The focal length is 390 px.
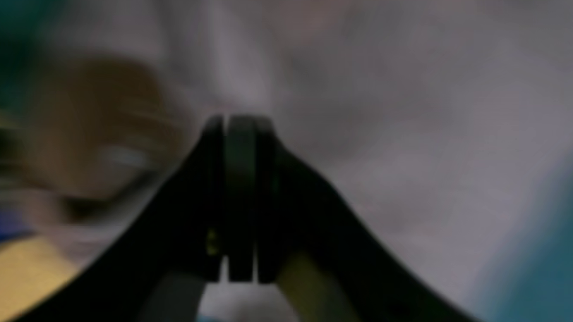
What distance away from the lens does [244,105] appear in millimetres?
186

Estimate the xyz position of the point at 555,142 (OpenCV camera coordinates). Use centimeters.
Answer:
(11.9, -0.8, 18.4)

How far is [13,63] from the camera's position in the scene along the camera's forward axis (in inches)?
7.60

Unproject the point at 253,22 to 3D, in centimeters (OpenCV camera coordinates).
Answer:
(-1.6, -6.6, 18.5)

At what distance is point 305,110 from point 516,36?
97 mm

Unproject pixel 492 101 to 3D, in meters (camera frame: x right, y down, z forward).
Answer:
(0.091, -0.027, 0.183)

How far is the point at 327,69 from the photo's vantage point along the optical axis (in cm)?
18.5

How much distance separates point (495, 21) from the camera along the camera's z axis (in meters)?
0.18

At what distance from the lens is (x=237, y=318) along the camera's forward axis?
196mm

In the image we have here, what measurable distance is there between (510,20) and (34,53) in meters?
0.23

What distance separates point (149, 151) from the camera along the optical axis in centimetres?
19.0

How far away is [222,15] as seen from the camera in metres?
0.18

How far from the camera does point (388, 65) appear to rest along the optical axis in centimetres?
18.4

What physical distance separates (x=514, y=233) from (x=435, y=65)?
85mm

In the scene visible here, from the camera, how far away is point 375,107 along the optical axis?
0.608 feet

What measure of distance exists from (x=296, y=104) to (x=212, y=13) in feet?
0.20

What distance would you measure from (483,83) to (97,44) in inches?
7.30

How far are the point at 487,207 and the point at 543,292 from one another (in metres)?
0.05
